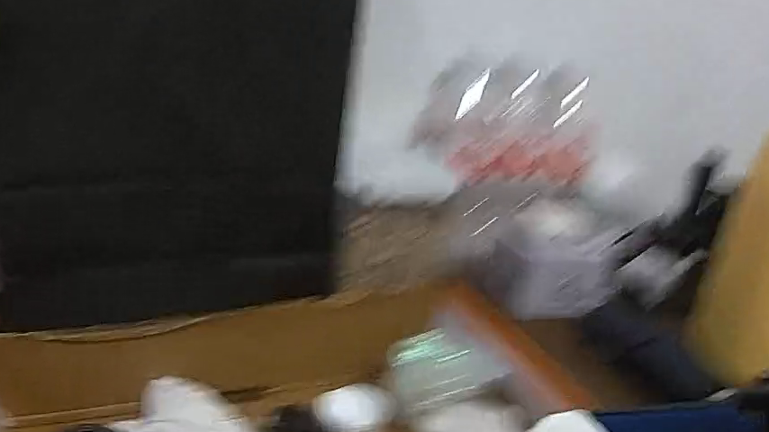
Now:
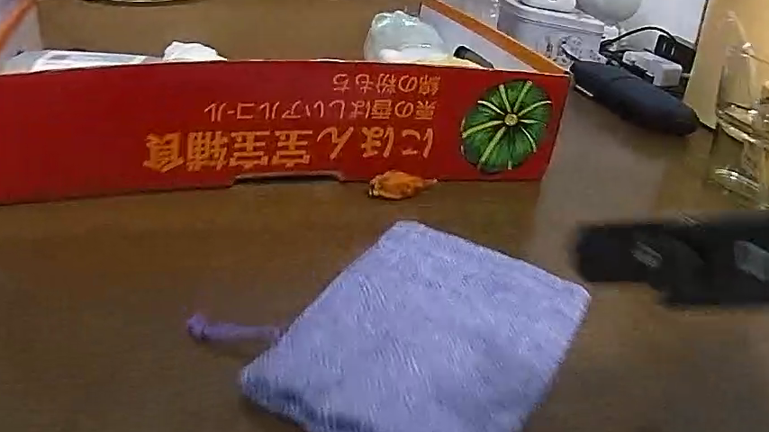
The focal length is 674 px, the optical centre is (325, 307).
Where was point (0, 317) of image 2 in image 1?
out of view
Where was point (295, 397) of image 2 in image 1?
out of view
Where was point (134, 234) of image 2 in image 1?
out of view
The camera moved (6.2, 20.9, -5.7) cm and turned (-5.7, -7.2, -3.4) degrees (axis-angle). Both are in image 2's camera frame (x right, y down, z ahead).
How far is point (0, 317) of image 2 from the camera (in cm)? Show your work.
Same point in image 1: out of view, so can't triangulate
Estimated depth ~ 24.5 cm
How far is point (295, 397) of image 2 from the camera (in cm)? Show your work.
Same point in image 1: out of view, so can't triangulate
Estimated depth ~ 21.2 cm
